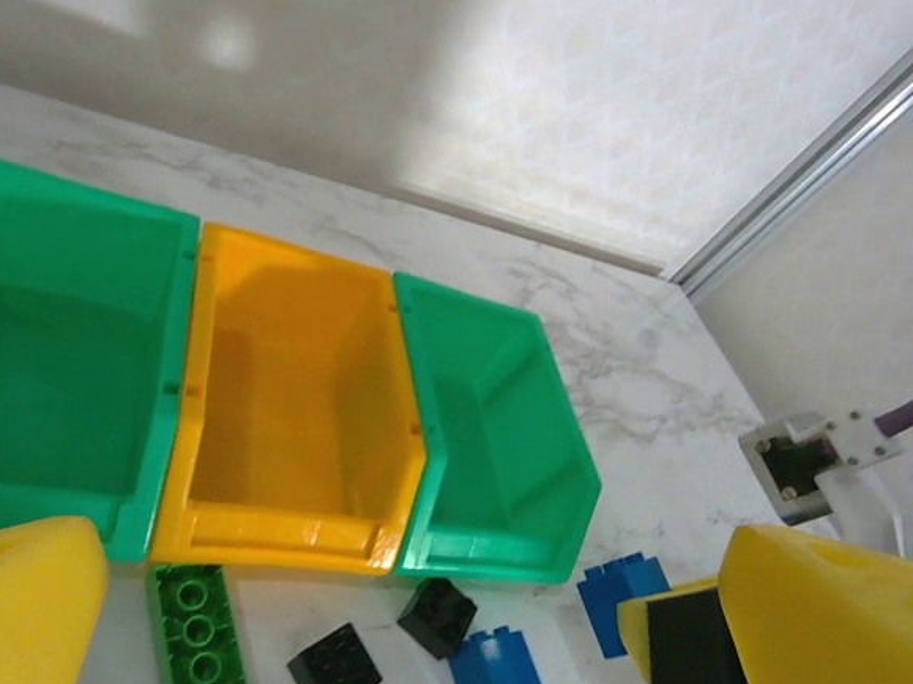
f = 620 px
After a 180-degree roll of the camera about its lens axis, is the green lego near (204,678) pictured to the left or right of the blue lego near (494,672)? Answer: Right.
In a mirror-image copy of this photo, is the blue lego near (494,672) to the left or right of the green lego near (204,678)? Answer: Left.
